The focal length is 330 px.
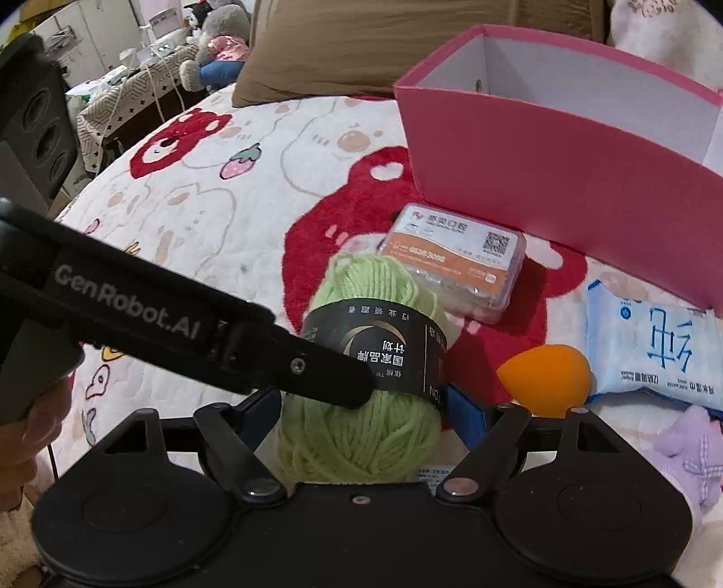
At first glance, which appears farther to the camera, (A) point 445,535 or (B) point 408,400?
(B) point 408,400

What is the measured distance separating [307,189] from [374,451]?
0.908 feet

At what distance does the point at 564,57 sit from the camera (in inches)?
8.65

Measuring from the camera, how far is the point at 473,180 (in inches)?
8.61

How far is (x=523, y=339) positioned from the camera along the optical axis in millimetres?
190

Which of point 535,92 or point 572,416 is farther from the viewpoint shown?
point 535,92

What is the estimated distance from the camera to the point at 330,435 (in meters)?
0.117

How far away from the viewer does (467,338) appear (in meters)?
0.199

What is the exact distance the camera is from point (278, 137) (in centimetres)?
41.7

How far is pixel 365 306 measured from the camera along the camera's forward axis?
134mm

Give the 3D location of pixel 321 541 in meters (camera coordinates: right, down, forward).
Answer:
(-0.006, 0.036, 0.045)

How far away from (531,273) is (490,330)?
5.5 cm

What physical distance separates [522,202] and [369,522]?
22.4 centimetres

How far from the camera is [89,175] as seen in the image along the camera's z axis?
0.860 m

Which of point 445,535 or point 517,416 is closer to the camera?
point 445,535

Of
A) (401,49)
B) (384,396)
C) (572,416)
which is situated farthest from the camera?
(401,49)

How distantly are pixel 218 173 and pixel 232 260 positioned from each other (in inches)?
7.89

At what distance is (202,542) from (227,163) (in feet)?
1.564

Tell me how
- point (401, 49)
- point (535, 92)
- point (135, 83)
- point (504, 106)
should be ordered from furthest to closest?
point (135, 83)
point (401, 49)
point (535, 92)
point (504, 106)

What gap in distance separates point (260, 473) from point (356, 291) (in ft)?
0.303

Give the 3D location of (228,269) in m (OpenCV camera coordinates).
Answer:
(-0.117, -0.038, 0.281)

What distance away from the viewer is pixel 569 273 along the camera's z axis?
204 millimetres

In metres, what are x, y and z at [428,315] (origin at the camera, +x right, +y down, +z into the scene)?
(0.029, 0.001, 0.143)
